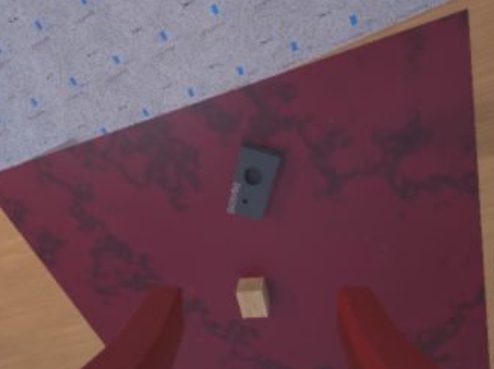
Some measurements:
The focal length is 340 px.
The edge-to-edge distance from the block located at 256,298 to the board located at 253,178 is 7.4cm.
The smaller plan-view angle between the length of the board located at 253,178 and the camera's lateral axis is 77 deg.
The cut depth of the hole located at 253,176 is 0.8cm.
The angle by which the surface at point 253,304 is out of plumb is 90 deg.
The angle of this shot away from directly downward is 26 deg.
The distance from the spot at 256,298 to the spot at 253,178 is 12.5cm.
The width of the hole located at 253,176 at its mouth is 1.7cm.
